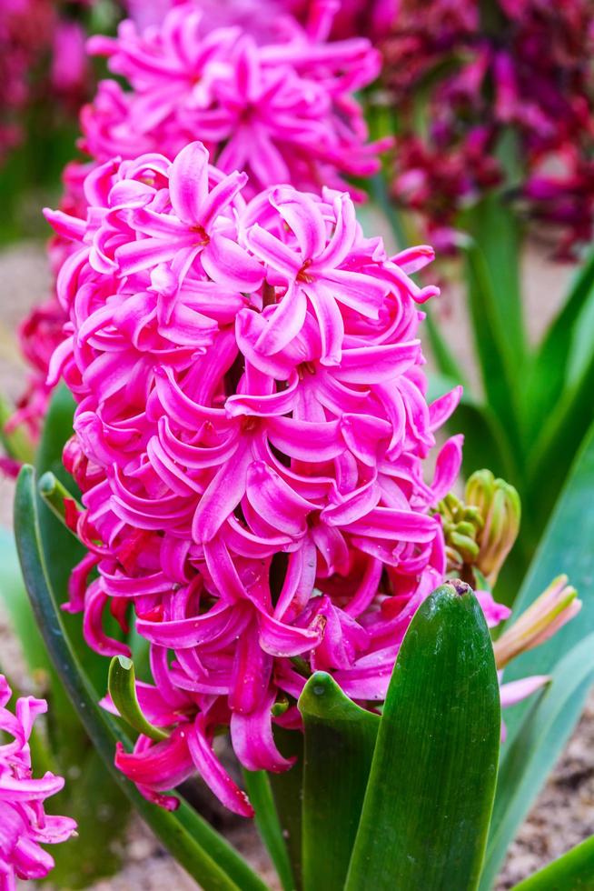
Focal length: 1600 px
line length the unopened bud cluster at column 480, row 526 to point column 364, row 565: 4.8 cm
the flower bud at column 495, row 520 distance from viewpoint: 33.9 cm
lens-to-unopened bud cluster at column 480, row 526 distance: 34.0 cm
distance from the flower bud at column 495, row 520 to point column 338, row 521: 6.6 cm
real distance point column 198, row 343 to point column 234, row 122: 14.0 cm
